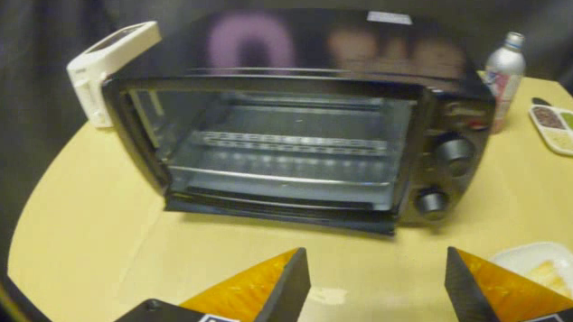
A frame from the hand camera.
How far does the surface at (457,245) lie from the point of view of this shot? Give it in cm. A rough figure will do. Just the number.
28
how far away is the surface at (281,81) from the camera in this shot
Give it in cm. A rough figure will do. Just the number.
21
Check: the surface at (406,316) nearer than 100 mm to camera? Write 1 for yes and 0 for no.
0
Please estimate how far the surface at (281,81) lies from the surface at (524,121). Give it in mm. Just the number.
488
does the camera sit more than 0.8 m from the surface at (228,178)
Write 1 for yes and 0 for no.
0
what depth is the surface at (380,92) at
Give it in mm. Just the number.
193
